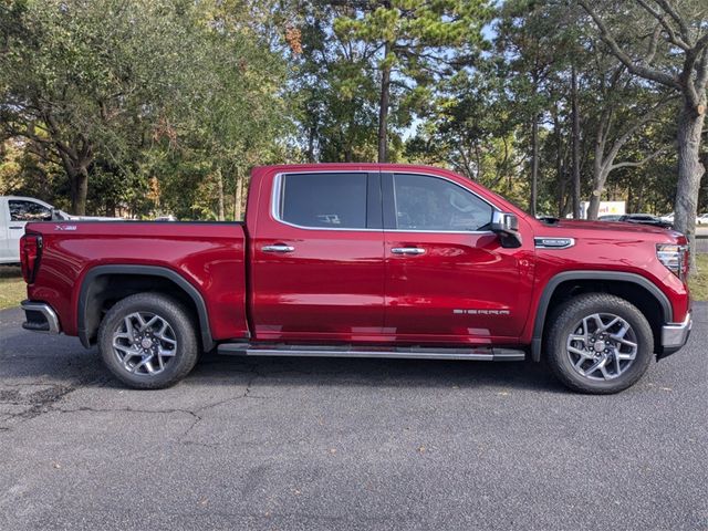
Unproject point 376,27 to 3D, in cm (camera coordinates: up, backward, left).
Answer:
(789, -1755, -75)

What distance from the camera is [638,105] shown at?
22.5 metres

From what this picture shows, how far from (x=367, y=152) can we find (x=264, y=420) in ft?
87.5

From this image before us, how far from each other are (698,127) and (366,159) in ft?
67.0

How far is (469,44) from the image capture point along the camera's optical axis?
19.5 meters

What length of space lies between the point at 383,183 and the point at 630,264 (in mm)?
2109

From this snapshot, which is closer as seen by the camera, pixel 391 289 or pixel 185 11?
pixel 391 289

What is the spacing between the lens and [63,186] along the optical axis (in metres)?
26.7

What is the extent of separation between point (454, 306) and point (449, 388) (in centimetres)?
77

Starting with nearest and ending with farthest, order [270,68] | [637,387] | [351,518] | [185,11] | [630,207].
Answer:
[351,518] < [637,387] < [185,11] < [270,68] < [630,207]

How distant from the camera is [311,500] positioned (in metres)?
2.90

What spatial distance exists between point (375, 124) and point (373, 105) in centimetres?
157

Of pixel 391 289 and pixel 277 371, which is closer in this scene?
pixel 391 289

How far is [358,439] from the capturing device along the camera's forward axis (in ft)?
11.9

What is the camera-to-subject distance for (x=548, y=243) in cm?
430

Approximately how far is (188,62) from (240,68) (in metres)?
4.42

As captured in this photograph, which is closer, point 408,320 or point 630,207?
point 408,320

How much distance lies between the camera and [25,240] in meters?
4.63

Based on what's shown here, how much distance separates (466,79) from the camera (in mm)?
20062

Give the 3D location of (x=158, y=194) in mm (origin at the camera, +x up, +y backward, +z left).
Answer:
(3556, -26438, 9732)

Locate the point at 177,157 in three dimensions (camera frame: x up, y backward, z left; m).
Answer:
(3.55, -17.44, 5.80)

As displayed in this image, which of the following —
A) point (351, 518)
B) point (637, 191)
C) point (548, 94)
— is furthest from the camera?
point (637, 191)

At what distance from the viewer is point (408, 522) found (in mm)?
2691
